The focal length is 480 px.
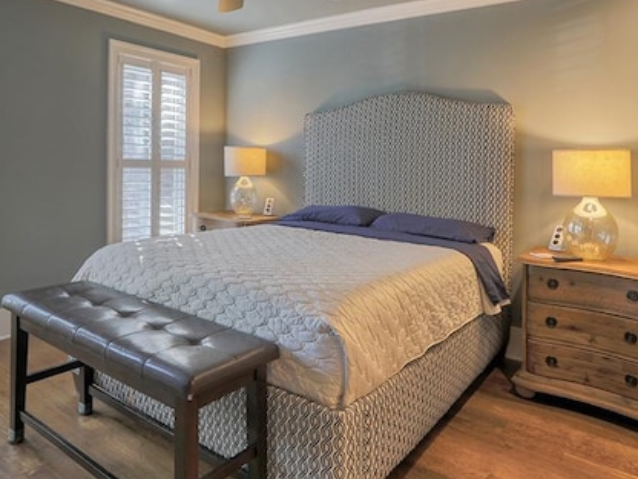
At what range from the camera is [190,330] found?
184 centimetres

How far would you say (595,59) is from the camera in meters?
3.25

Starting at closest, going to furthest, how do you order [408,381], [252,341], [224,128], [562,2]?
[252,341] < [408,381] < [562,2] < [224,128]

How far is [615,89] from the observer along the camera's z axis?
126 inches

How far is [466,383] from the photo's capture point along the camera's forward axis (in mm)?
2911

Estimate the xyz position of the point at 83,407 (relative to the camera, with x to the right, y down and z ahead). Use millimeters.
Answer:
(-1239, 874, 2516)

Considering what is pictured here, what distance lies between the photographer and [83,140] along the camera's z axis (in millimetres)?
3779

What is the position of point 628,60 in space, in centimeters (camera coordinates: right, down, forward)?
(192, -113, 316)

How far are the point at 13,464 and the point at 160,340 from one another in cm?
104

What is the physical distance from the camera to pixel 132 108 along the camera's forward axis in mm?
4128

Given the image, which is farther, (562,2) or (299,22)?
(299,22)

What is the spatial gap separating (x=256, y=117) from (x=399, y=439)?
3559 mm

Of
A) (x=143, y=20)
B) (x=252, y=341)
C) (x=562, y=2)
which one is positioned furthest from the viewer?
(x=143, y=20)

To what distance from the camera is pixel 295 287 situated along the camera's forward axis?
1979mm

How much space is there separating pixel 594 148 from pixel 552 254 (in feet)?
2.59

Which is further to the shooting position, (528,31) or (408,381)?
(528,31)

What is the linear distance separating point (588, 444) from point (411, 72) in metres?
2.73

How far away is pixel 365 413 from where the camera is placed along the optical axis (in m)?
1.84

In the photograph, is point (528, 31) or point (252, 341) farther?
point (528, 31)

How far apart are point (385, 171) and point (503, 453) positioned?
7.17 ft

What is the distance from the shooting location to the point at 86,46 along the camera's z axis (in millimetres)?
3692

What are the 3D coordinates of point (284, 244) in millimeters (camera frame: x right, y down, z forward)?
(-220, 25, 2959)

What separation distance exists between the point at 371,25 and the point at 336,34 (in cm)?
35
